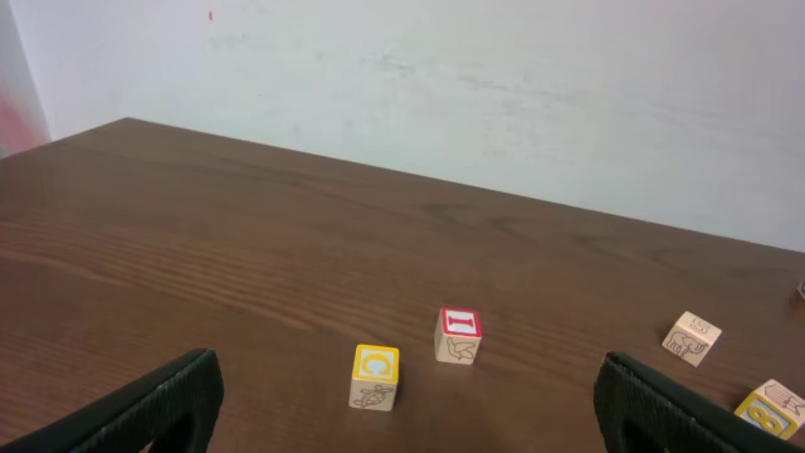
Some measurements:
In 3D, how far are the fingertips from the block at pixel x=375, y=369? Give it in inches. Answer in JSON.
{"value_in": 7.1}
